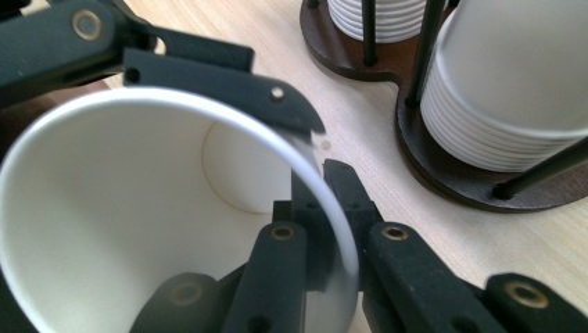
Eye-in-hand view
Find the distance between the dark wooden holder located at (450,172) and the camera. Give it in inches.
~6.1 inches.
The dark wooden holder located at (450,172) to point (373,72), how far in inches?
~2.9 inches.
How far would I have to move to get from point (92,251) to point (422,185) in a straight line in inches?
~6.0 inches.
